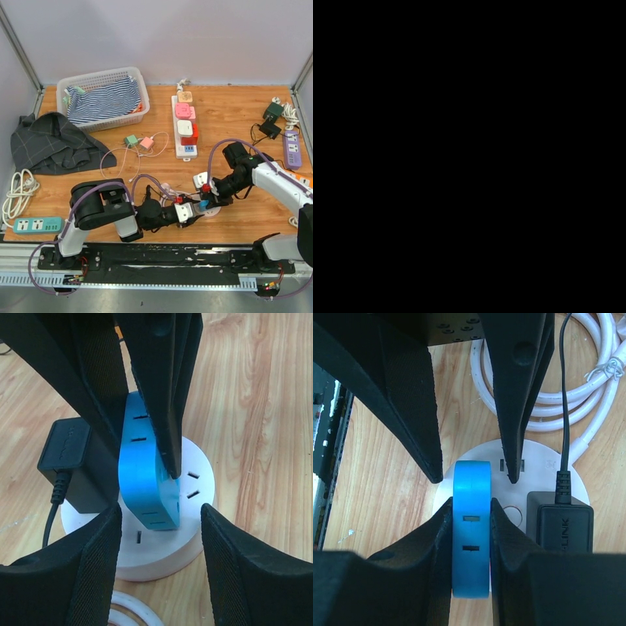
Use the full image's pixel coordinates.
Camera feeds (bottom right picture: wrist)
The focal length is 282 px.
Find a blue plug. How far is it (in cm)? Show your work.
Location: (471, 484)
Endpoints: (471, 460), (471, 598)
Size in pixels = 598 - 460 = 138 px
Physical size: about 6.0 cm
Distance = focal length * physical size / size in pixels = 282 * 6.0 / 138 = 12.3 cm
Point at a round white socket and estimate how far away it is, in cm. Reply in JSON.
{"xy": [539, 467], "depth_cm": 17.6}
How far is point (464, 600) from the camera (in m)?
0.213
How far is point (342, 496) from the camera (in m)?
0.212
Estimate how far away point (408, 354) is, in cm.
13.6
